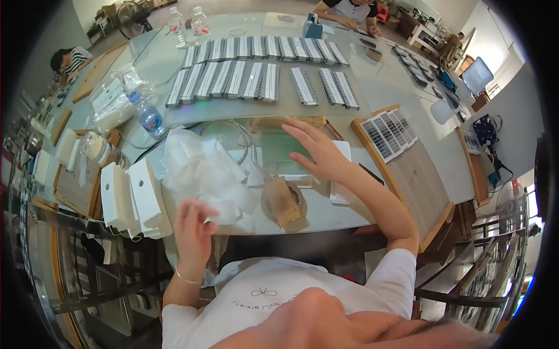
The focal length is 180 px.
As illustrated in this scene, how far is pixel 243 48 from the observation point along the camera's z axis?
0.436 meters

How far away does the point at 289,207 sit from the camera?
1.224 ft

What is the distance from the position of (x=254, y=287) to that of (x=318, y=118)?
0.414 metres

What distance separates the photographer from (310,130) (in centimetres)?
34.4

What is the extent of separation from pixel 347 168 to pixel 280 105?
204 mm

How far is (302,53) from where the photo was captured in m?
0.437

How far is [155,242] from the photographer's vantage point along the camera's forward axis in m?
0.667

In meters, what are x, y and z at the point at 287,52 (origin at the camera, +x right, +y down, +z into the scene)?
(0.031, -0.365, 0.436)

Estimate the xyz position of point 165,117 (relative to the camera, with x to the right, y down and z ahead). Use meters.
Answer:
(-0.284, -0.151, 0.375)

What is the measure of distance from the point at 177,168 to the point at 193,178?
51 millimetres

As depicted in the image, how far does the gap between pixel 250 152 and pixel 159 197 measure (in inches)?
10.96

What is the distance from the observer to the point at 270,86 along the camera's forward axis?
388mm

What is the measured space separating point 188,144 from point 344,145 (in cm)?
39.4

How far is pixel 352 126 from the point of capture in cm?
51.7

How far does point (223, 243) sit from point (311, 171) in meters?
0.474

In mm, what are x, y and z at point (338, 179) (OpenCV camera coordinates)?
(121, 7, 343)

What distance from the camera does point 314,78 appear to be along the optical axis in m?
0.413

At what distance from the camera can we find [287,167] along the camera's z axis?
1.483ft
